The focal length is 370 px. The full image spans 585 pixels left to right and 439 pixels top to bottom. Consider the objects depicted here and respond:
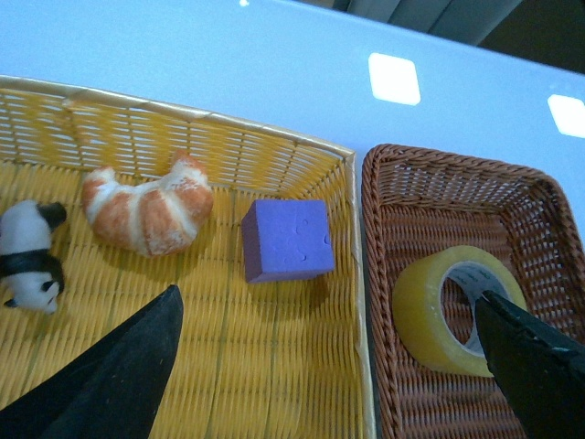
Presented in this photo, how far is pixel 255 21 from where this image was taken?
18.00 inches

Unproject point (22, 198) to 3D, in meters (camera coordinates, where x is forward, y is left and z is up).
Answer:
(0.289, 0.216, 0.021)

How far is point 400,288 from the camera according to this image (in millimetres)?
341

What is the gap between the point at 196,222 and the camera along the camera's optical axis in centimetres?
29.3

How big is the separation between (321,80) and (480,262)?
0.278 meters

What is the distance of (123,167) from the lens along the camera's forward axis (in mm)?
320

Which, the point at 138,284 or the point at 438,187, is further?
the point at 438,187

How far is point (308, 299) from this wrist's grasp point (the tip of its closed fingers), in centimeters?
23.6

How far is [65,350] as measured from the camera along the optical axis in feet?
0.874

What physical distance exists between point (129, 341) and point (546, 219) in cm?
45.3

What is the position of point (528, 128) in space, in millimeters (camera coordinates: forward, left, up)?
(533, -350, 142)

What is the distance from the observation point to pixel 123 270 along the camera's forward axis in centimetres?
29.7

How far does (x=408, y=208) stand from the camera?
39.9 cm

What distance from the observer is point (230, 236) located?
33.3cm

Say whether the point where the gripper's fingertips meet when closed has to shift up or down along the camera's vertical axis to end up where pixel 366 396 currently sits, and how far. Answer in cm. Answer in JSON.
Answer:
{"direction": "down", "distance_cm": 10.3}

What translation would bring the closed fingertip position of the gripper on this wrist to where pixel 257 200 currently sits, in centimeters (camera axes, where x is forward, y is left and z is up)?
(18.3, 3.6, 4.0)

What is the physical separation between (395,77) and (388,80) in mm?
15

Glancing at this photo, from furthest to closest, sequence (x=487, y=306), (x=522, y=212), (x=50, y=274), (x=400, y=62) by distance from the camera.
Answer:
(x=400, y=62) > (x=522, y=212) > (x=50, y=274) > (x=487, y=306)

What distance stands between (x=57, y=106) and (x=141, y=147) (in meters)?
0.065

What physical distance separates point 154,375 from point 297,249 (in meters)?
0.202

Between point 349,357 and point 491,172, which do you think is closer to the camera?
point 349,357

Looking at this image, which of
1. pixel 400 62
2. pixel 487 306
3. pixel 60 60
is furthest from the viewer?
pixel 400 62

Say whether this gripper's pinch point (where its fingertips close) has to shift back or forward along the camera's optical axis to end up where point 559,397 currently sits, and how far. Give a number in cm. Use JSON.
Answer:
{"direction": "back", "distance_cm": 2.9}

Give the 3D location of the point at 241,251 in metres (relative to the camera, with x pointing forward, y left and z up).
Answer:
(0.332, 0.045, -0.024)

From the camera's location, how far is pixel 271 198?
1.192 ft

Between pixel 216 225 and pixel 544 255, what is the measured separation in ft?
1.156

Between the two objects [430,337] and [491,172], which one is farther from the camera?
[491,172]
